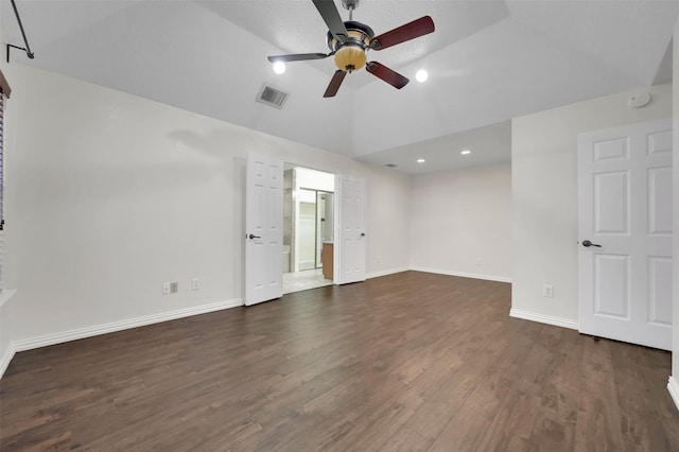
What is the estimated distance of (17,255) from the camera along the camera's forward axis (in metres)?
2.42

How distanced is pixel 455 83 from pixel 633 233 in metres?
2.38

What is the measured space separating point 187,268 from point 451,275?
17.2ft

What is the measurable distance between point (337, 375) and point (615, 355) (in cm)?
242

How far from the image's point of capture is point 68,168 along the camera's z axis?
2645mm

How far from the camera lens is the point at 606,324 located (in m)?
2.73

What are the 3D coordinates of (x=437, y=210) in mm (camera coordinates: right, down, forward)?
(2335, -366, 6559)

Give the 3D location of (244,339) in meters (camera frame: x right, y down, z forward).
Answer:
(-0.93, 1.11, 2.71)

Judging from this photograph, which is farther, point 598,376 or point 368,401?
point 598,376

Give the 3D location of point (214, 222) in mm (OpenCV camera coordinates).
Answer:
(-1627, -48, 3598)

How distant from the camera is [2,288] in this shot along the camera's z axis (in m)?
2.09

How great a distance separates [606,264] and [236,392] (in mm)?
3552

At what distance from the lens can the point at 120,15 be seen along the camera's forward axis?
240cm

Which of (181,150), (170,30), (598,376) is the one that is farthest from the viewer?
(181,150)

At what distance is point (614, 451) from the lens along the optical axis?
1.37 m

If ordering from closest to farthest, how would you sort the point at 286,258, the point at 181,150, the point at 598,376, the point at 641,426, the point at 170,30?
the point at 641,426
the point at 598,376
the point at 170,30
the point at 181,150
the point at 286,258

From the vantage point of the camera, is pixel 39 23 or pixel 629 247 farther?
pixel 629 247

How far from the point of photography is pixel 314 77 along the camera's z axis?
11.9ft

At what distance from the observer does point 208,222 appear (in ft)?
11.6

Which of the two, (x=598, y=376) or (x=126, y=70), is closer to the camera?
(x=598, y=376)

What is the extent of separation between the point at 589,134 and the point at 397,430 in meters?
3.33

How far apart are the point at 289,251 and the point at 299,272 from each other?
0.56 metres

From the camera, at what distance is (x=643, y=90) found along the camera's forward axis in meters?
2.66
